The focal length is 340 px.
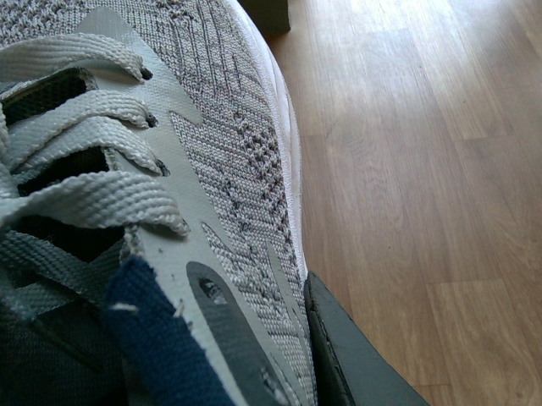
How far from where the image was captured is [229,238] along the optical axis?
0.241 ft

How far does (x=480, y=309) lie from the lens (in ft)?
1.587

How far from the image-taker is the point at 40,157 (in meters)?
0.067

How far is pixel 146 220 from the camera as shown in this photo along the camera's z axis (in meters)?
0.059

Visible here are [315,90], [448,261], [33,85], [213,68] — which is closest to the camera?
[33,85]

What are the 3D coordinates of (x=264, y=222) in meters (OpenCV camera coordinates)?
(-0.002, 0.004, 0.085)

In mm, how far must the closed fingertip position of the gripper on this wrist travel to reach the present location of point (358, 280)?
450

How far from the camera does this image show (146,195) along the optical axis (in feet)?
0.198

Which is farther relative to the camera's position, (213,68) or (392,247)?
(392,247)

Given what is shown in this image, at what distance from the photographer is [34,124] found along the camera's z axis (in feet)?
0.232

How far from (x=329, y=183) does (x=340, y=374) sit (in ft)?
1.781

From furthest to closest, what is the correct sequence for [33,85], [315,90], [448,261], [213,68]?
[315,90] > [448,261] > [213,68] > [33,85]

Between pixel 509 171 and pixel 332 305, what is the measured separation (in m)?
0.634

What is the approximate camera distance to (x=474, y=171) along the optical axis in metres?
0.578

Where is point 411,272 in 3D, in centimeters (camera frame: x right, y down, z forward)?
(21.5, 10.1, 51.6)

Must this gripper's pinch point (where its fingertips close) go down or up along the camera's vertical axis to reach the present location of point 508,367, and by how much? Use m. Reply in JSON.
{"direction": "down", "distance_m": 0.193}

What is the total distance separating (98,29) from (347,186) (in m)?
0.532

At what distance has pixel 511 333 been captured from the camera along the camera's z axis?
464 mm

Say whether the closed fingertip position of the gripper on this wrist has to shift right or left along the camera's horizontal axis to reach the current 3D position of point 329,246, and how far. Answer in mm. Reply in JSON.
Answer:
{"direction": "right", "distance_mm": 88}

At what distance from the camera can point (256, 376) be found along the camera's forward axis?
0.200 feet

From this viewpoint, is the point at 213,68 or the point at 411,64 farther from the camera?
the point at 411,64

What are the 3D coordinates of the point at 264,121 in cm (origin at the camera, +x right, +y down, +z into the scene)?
(-0.2, -2.5, 10.0)

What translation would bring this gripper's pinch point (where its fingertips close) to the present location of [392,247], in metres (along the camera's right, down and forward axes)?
(0.185, 0.042, 0.436)

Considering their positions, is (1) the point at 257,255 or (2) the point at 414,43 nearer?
(1) the point at 257,255

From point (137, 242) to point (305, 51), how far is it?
0.779m

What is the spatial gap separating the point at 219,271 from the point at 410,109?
2.218 feet
